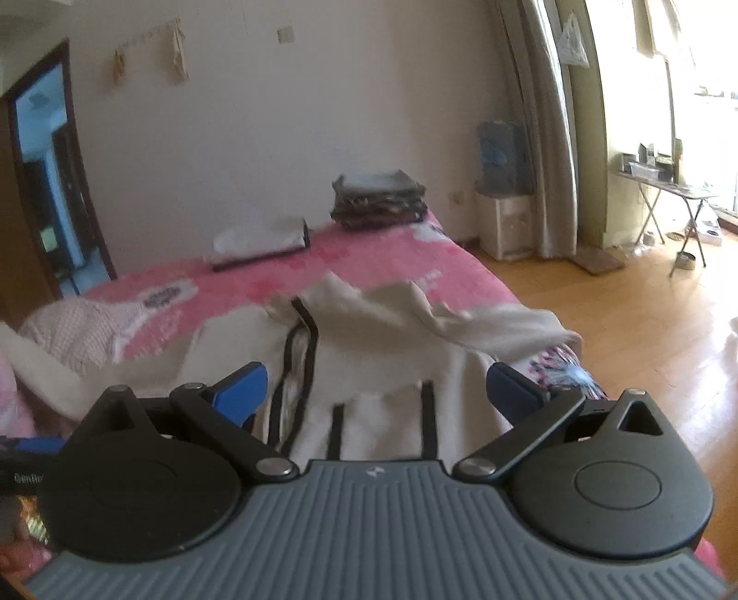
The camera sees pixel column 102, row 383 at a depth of forty-seven centimetres.
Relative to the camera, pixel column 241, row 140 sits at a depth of one hundred sixty-four centimetres.
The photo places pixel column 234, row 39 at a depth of one hundred thirty-nine centimetres.
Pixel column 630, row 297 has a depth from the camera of one hundred twenty-eight centimetres.
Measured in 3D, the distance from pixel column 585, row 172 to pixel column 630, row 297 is seventy-six centimetres.
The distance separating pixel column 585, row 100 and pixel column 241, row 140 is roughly one hundred eighty-eight centimetres.
